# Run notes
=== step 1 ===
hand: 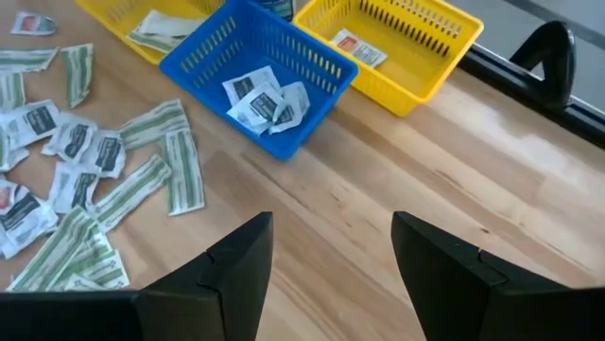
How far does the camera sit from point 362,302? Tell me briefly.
Roughly 26.5 centimeters from the viewpoint.

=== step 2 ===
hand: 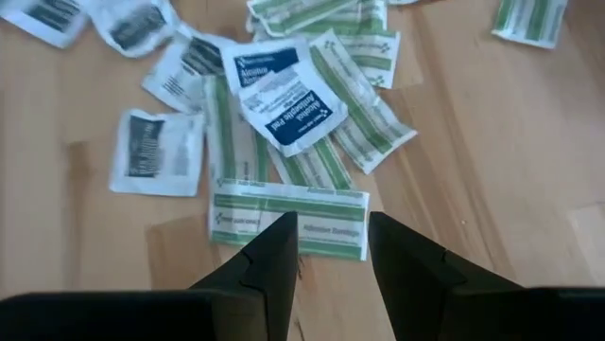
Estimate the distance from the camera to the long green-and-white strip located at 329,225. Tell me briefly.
Roughly 16.1 centimeters from the viewpoint.

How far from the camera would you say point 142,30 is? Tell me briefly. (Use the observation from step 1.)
36.2 centimeters, roughly.

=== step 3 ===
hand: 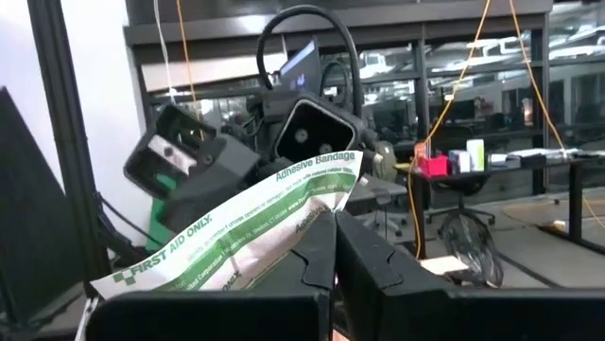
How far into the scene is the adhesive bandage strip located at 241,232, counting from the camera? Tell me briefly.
The depth is 10.3 centimeters.

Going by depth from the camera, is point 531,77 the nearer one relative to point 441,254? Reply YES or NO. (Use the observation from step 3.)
NO.

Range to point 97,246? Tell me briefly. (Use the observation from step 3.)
Roughly 52.2 centimeters from the viewpoint.

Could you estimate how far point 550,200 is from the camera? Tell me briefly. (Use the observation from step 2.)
Roughly 15.5 centimeters.

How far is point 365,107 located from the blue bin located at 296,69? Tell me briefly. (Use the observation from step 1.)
About 8.6 centimeters.

